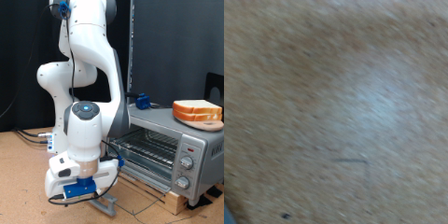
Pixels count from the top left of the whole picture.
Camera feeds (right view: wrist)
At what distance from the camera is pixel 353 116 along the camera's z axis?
0.12 meters

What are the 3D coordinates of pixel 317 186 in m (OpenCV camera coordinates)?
(-0.009, 0.036, 0.139)

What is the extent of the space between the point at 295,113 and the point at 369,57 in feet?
0.13

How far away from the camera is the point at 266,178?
0.451ft

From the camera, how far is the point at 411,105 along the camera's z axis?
4.83 inches

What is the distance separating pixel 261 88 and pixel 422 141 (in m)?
0.07

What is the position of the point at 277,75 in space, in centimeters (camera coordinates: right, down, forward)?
(-2.4, -1.5, 11.9)

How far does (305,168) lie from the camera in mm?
135

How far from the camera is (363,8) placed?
0.358 feet

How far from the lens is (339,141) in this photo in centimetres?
13.0

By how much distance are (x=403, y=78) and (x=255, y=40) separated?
0.06 meters

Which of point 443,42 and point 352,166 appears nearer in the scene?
point 443,42

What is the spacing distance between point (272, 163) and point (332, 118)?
0.04 meters

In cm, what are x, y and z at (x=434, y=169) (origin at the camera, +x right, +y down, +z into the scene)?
(4.6, 2.7, 13.4)

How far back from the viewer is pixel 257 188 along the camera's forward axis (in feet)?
0.46

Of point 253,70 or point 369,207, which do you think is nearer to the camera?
point 253,70

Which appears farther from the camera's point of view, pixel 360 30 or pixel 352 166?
pixel 352 166

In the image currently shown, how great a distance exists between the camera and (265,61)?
117mm

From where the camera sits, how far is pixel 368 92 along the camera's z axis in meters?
0.12

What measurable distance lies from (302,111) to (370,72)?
0.112 feet

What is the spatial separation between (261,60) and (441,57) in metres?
0.07
